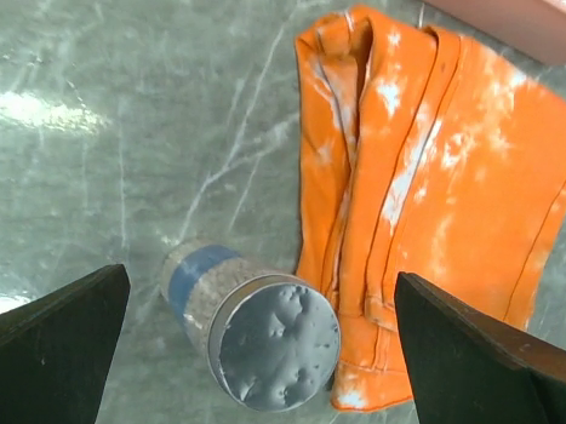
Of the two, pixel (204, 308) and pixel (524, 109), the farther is pixel (524, 109).
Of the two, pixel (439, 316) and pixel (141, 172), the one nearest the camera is pixel (439, 316).
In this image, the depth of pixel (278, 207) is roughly 35.4 centimetres.
